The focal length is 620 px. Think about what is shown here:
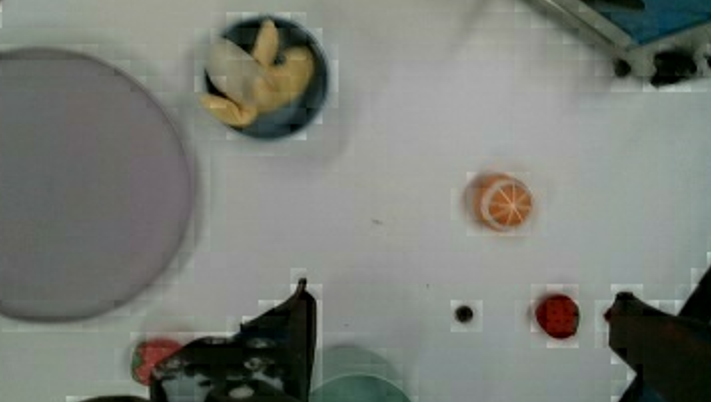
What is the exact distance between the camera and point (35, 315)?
55.6cm

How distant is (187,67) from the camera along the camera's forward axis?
1.863 feet

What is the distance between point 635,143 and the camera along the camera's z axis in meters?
0.59

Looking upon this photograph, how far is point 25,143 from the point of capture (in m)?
0.55

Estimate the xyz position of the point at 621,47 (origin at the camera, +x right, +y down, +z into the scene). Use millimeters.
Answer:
(246, -142, 578)

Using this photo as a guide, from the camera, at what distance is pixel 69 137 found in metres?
0.55

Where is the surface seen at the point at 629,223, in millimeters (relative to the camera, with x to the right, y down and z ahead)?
(258, 21, 589)

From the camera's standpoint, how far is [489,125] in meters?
0.60

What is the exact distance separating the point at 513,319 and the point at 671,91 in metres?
0.27

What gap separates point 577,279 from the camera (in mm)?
588

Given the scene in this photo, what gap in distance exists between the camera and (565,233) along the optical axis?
23.23 inches

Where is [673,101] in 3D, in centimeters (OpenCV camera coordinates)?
(30.2, -9.5, 59.5)

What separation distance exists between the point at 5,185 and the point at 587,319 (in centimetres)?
54.7

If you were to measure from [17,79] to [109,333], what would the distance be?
0.24 metres

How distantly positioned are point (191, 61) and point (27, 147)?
0.17 meters

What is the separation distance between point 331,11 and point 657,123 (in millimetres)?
330

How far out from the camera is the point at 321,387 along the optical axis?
1.871 feet

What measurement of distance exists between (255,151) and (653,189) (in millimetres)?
380
